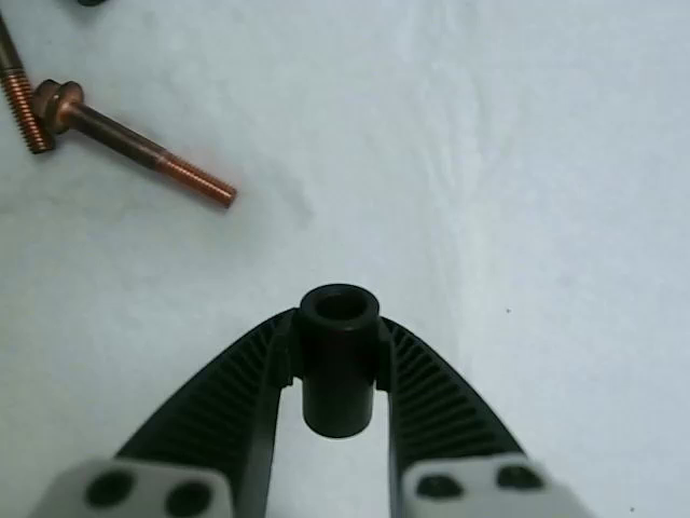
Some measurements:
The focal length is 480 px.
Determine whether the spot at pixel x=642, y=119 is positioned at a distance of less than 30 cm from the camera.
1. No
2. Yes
2. Yes

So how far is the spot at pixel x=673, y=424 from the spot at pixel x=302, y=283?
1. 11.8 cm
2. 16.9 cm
2. 16.9 cm

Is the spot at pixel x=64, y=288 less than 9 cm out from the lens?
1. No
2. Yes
1. No

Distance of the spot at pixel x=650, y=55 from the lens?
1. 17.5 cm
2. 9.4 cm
1. 17.5 cm

